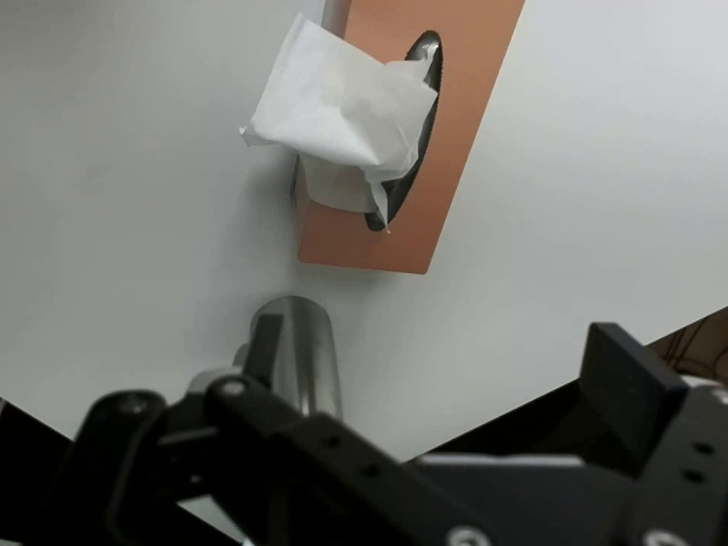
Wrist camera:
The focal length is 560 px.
The depth of the white tissue located at (337,106) is 13.1 inches.
Given the surface at (163,126) and the surface at (619,192), the farther one from the lens is the surface at (619,192).
Relative to the camera, the surface at (179,271) sits at a depth of 23.5 inches.
The estimated distance from the surface at (585,274) to the white tissue located at (337,106) is 18.7 inches.
The surface at (585,274) sits 27.5 inches from the camera.
The estimated depth of the surface at (76,79) from the camera is 18.4 inches.
A straight line from the surface at (76,79) to the surface at (515,497) would be 20.0 inches long.
The surface at (515,497) has a depth from the camera of 3.5 inches.
